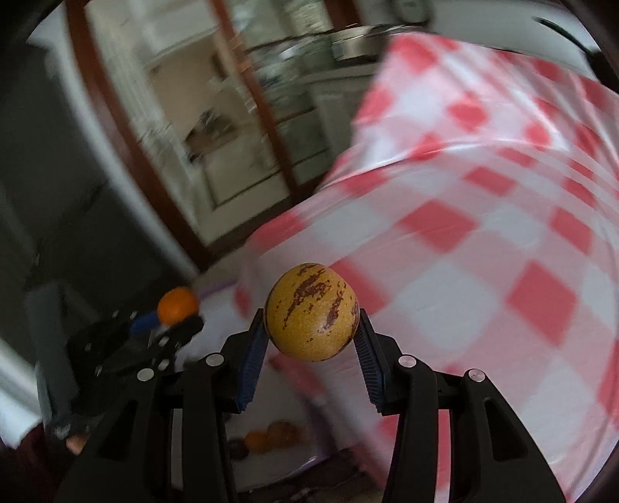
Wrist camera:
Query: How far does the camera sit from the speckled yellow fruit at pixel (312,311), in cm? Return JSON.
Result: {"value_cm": 9.5}
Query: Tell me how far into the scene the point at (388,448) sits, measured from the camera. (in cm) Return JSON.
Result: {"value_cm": 8.8}
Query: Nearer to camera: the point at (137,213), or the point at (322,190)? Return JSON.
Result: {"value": "point at (322,190)"}
